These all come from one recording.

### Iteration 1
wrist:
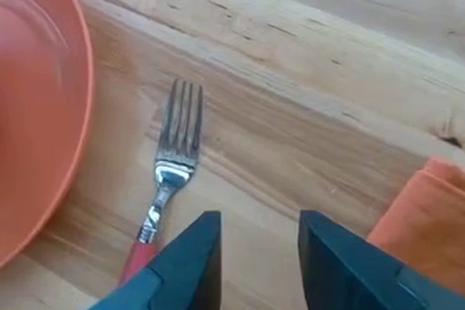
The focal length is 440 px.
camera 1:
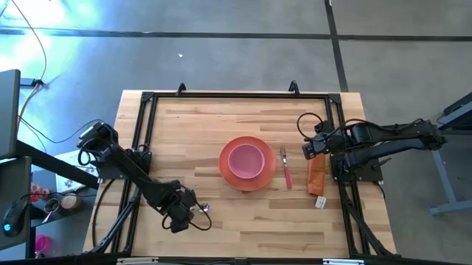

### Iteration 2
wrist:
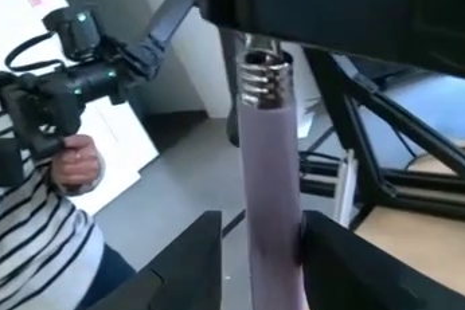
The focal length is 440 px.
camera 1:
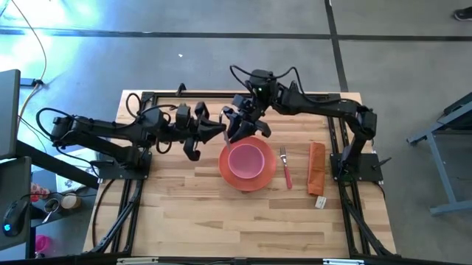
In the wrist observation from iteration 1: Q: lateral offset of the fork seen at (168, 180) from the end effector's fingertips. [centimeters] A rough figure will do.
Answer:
4 centimeters left or so.
